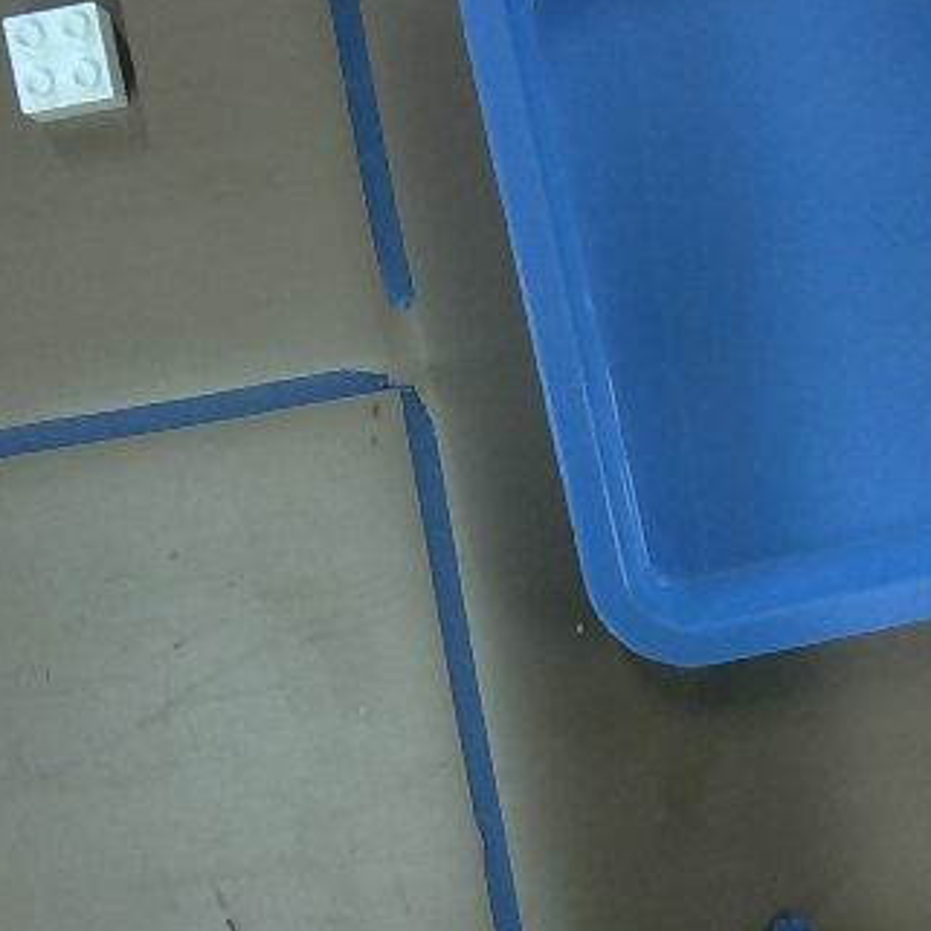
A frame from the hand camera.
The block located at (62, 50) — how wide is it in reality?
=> 35 mm
